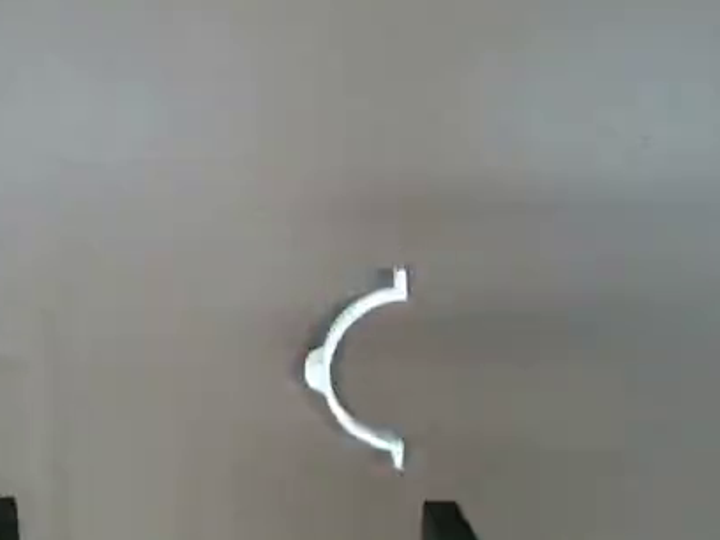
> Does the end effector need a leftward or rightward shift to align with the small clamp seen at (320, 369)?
Right
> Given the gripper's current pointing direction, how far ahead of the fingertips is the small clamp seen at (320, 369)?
~35.3 cm
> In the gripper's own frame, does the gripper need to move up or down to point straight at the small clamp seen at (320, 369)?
Down
